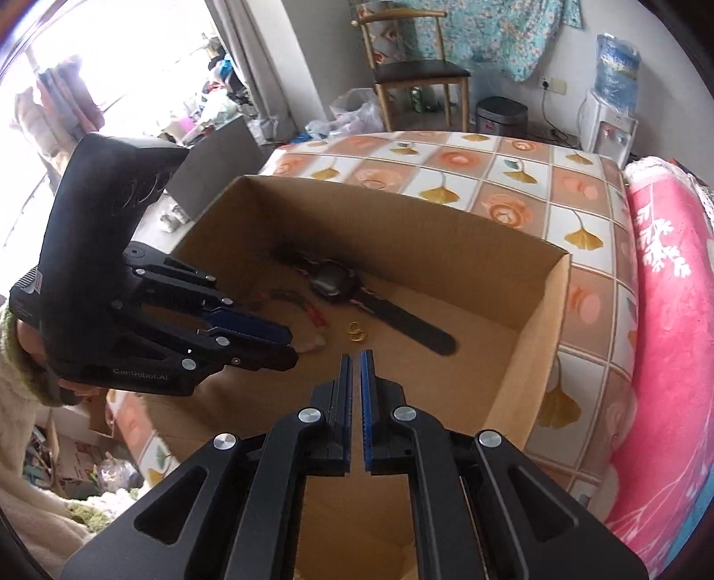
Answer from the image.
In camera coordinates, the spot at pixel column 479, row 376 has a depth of 20.3 cm.
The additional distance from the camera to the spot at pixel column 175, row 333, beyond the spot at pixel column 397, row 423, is 3.7 cm.
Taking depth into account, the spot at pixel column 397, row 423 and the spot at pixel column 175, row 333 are 10.9 cm apart.
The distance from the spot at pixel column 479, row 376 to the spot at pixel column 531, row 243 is 11.8 cm.
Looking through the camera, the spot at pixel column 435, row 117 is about 130.8 cm away.
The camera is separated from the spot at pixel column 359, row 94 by 128.3 cm.
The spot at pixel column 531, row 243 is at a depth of 13.6 cm.
